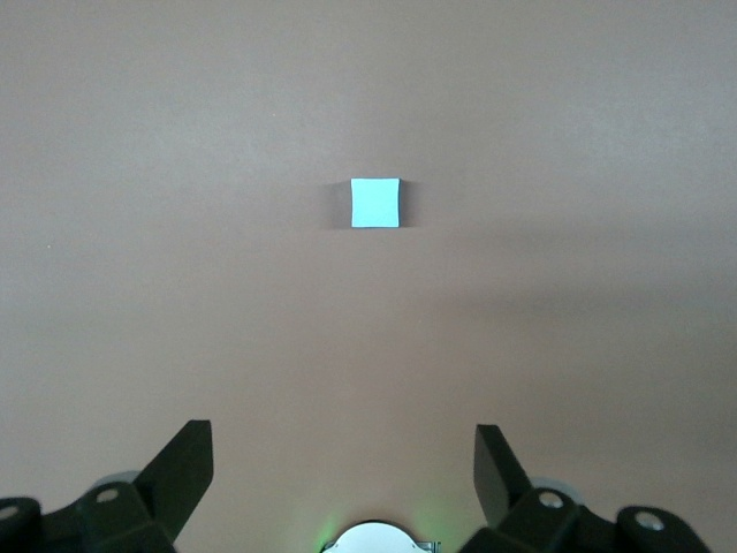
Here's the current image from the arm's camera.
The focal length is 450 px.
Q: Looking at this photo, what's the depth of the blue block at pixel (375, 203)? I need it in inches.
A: 22.0 in
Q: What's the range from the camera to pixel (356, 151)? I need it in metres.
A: 0.601 m
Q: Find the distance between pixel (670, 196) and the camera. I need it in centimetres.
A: 59.7 cm
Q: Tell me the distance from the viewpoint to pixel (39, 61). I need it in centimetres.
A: 59.1 cm
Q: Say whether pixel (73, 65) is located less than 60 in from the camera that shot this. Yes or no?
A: Yes
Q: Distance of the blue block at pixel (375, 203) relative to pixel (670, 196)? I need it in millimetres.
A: 400 mm
